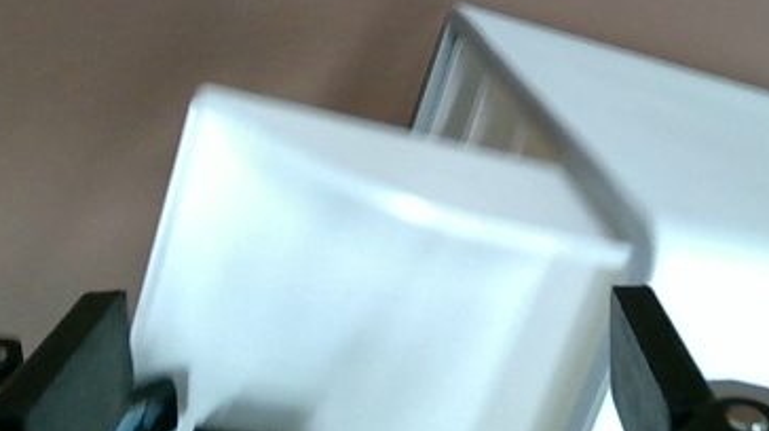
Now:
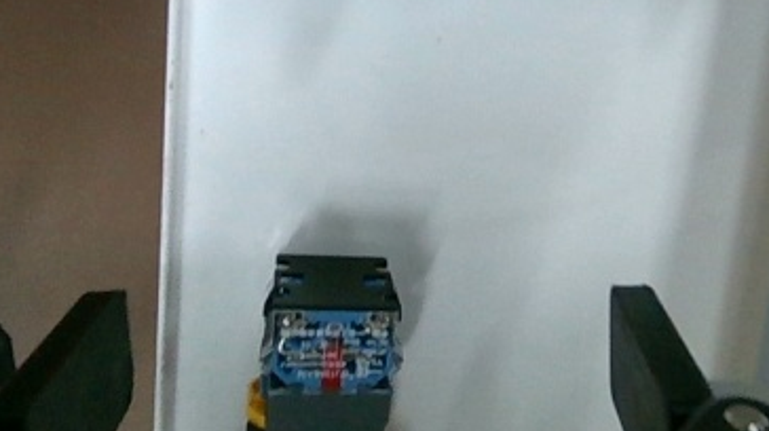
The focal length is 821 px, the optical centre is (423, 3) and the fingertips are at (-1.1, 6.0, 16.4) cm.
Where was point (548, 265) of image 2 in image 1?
out of view
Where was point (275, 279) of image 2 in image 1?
out of view
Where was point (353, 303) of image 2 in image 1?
out of view
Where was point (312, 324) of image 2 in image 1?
out of view
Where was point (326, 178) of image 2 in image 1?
[244, 376]
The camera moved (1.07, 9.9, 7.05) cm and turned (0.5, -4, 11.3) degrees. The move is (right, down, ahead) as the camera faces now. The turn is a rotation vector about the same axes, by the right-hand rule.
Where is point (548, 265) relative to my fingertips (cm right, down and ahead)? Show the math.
Match in image 1: out of view, so can't triangulate
Depth by eye: about 24.6 cm
Right of the camera = (x - centre x) * depth / focal length = (548 - 423) * 24.6 / 821 = 3.7 cm
Down from the camera = (y - centre y) * depth / focal length = (265 - 3) * 24.6 / 821 = 7.9 cm
Offset = (right, down, depth) - fingertips = (3.7, 7.9, 24.6) - (-1.1, 6.0, 16.4) = (4.8, 1.9, 8.2) cm
Between the fingers? no
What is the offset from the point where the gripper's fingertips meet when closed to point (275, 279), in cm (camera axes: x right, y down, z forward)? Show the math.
Match in image 1: out of view, so can't triangulate
Depth by eye: about 21.9 cm
Right of the camera = (x - centre x) * depth / focal length = (275 - 423) * 21.9 / 821 = -3.9 cm
Down from the camera = (y - centre y) * depth / focal length = (279 - 3) * 21.9 / 821 = 7.4 cm
Offset = (right, down, depth) - fingertips = (-3.9, 7.4, 21.9) - (-1.1, 6.0, 16.4) = (-2.8, 1.4, 5.5) cm
Between the fingers? no
